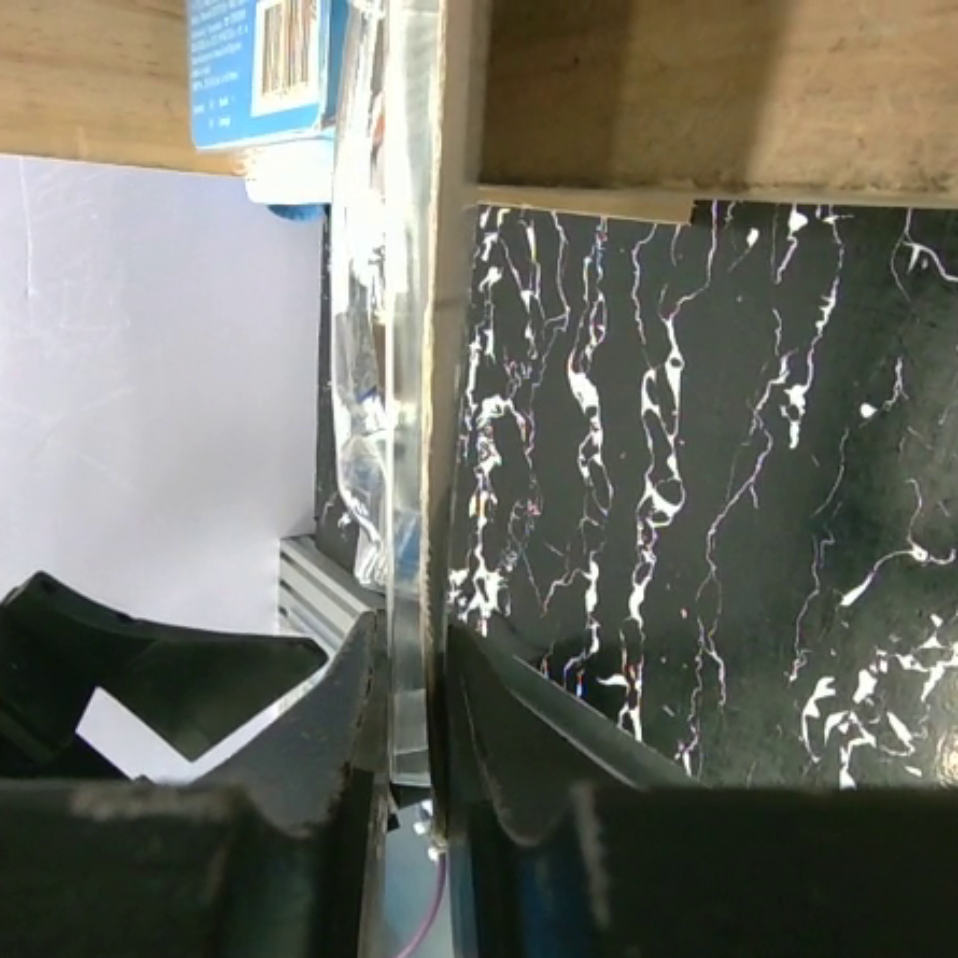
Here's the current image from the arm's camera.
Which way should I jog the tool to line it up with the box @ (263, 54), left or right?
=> left
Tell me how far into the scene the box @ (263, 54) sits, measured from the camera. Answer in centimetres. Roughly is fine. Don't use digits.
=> twenty centimetres
